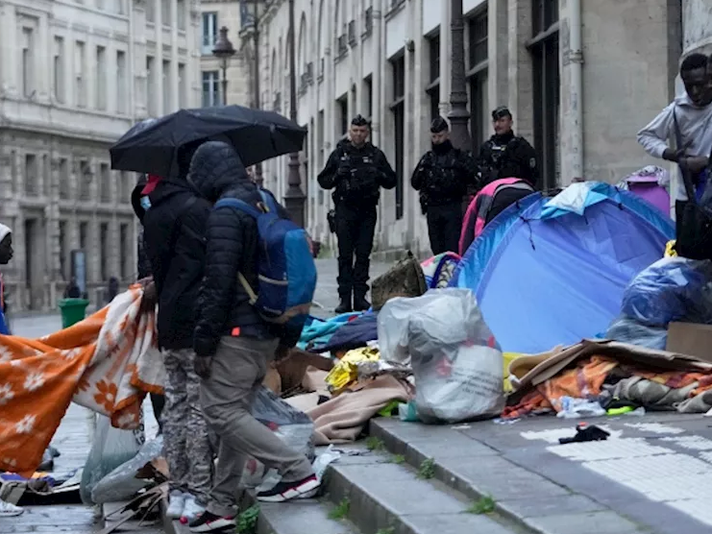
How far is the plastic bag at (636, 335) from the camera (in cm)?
1218.0
